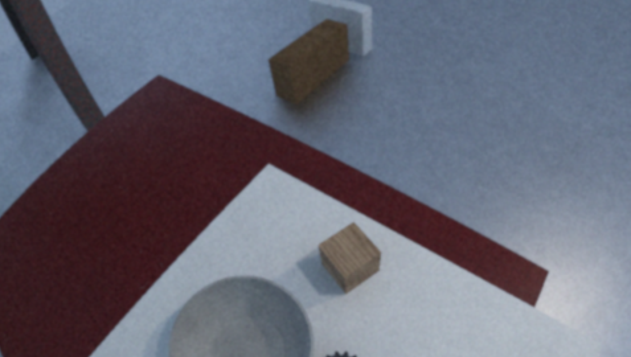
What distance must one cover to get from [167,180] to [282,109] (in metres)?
1.154

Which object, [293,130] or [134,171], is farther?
[293,130]

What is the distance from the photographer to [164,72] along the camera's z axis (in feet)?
6.388

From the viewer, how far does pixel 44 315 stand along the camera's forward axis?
0.380 metres

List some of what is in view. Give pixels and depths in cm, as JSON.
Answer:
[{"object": "cube", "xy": [349, 257], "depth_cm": 35.2}, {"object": "bowl", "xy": [241, 347], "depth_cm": 34.3}]

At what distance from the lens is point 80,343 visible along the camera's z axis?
0.356 meters

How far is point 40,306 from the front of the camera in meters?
0.389

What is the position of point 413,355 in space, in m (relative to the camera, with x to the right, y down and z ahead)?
(0.095, 0.170, 0.325)

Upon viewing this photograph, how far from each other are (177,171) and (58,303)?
9.89 inches

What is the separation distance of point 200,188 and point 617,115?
192.6 cm

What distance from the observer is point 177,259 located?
16.46 inches

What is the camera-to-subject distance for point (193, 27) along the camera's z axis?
226.4 centimetres

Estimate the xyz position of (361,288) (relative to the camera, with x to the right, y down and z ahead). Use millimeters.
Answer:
(48, 115, 375)

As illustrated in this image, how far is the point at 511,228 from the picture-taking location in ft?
3.721

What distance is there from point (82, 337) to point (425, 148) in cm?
128.0

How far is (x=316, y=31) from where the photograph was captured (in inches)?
63.62
